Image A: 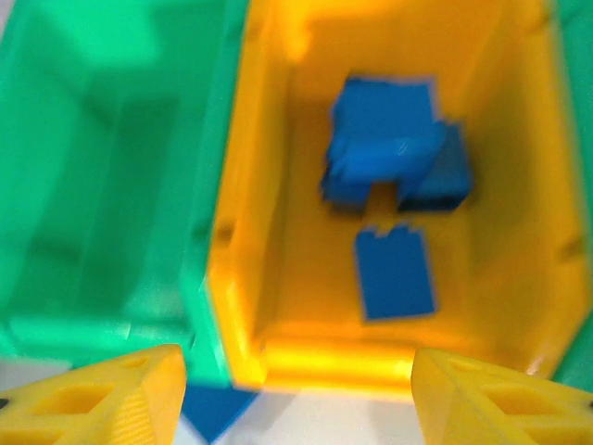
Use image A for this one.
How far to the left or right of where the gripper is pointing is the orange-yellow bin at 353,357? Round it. right by 2cm
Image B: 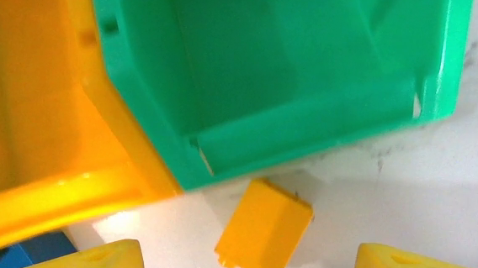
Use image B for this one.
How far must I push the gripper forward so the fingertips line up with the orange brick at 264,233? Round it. approx. 5cm
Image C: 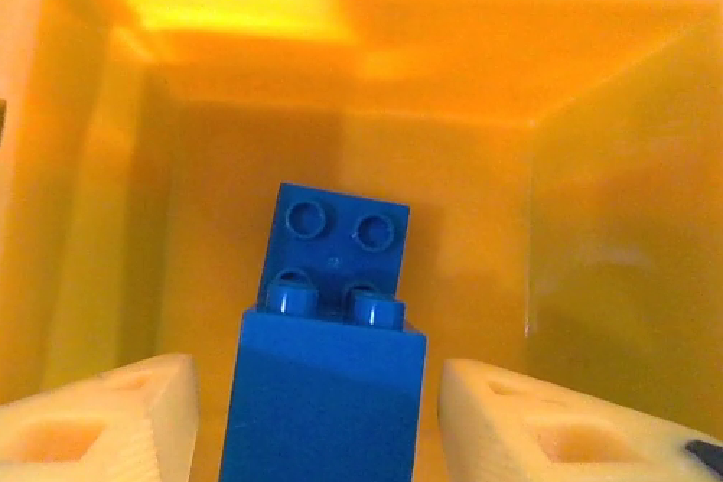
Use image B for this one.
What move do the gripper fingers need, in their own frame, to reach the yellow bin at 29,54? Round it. left by 14cm, up by 3cm and forward by 14cm
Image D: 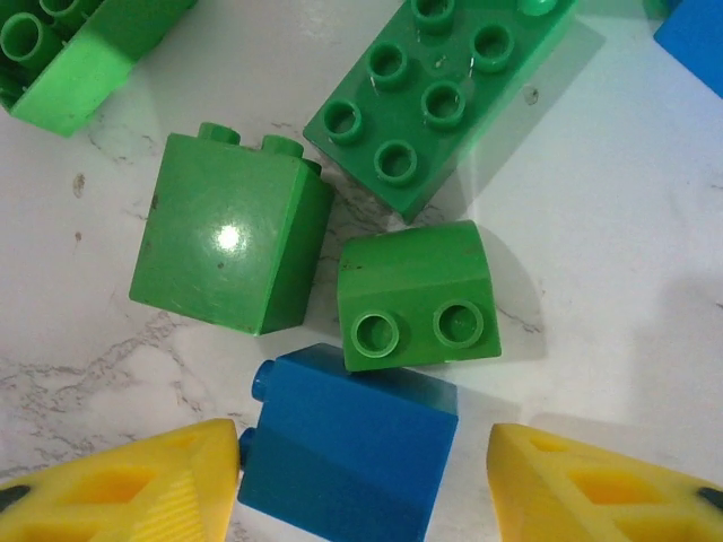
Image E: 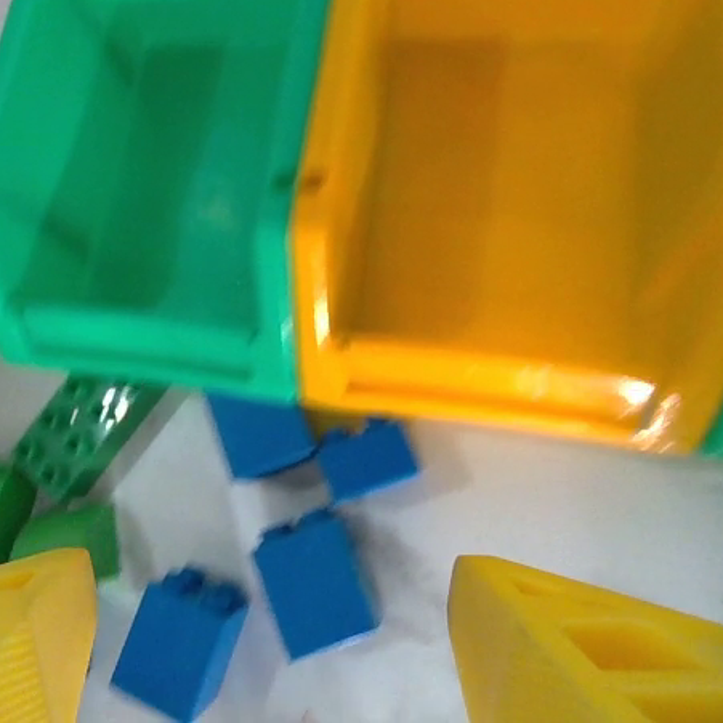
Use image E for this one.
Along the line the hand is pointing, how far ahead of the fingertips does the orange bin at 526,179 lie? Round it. approx. 18cm
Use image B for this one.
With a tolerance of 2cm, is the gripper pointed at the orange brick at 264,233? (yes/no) no
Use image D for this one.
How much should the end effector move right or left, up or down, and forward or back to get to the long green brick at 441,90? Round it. right by 2cm, up by 7cm and forward by 3cm
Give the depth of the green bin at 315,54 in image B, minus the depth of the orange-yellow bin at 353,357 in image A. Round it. 4cm
